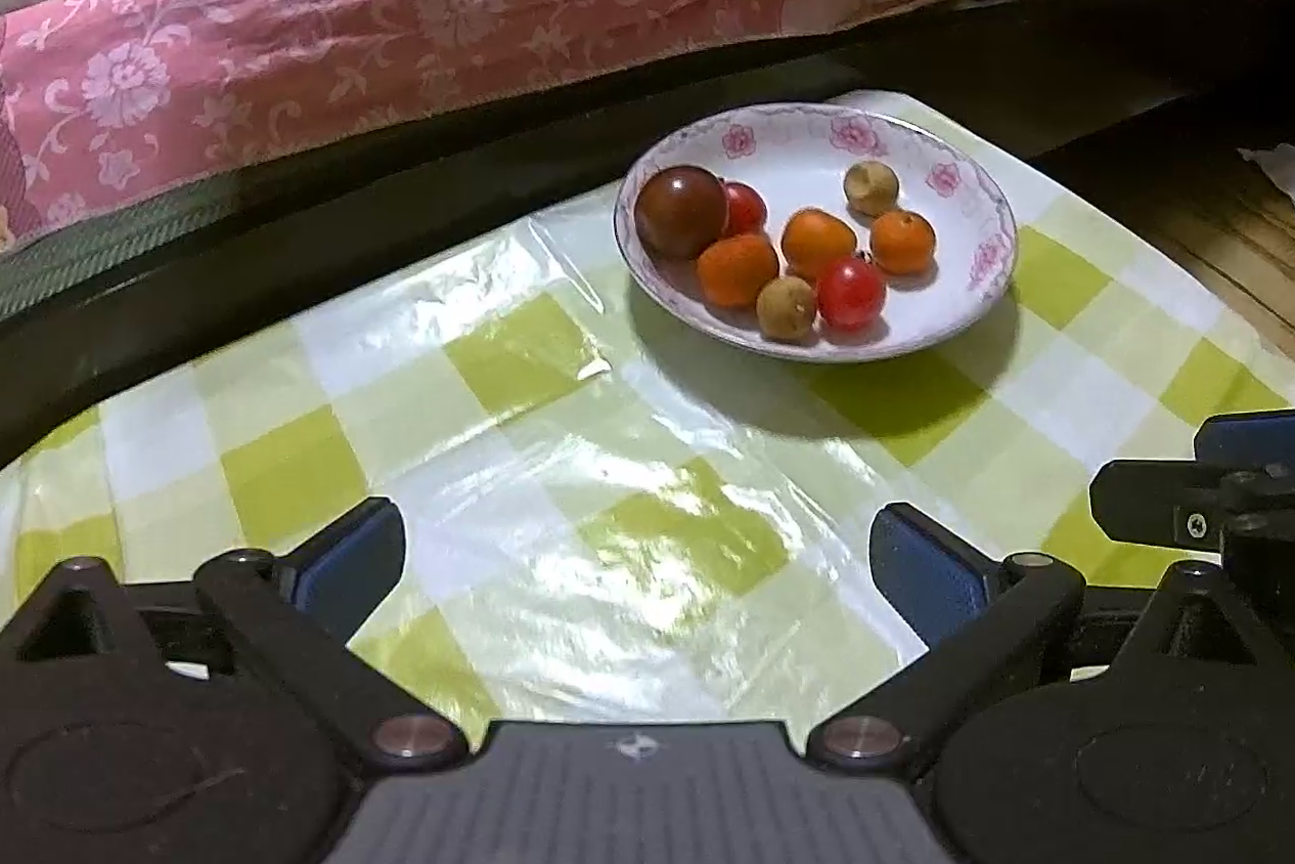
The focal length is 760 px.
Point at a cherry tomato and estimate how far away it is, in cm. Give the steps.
Pixel: (847, 289)
Endpoints: (851, 256), (851, 330)
Size in the image = 330 − 256 = 74 px
Real size ≈ 3.0 cm
Depth = focal length × real size / size in the image = 760 × 3.0 / 74 = 30.8 cm
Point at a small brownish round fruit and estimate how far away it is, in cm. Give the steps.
Pixel: (682, 201)
Endpoints: (680, 166), (680, 259)
Size in the image = 259 − 166 = 93 px
Real size ≈ 4.1 cm
Depth = focal length × real size / size in the image = 760 × 4.1 / 93 = 33.5 cm
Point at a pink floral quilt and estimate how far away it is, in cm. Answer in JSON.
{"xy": [148, 25], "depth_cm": 27.4}
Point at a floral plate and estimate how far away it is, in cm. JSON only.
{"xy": [791, 149], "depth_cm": 38.9}
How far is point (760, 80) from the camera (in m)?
0.417
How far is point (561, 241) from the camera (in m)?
0.366
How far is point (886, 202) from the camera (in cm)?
35.0
